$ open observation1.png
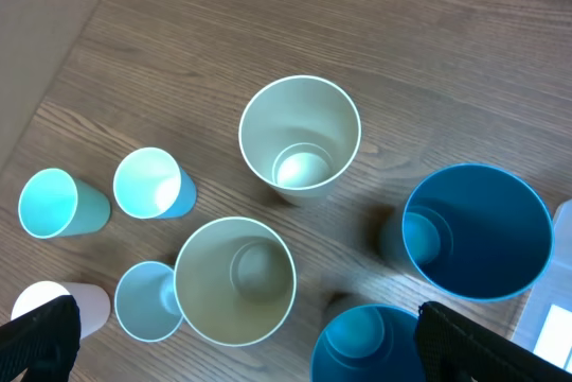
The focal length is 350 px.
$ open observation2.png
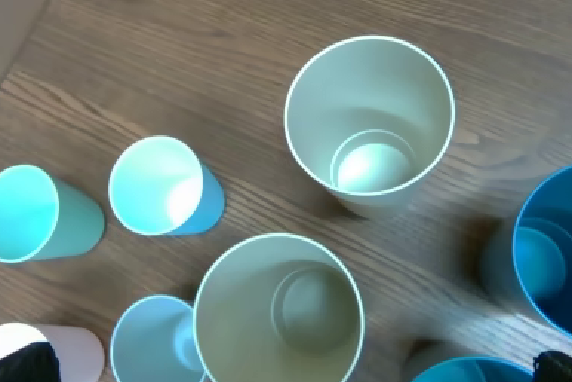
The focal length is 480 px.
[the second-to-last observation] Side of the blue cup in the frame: right.
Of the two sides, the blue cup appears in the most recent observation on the left.
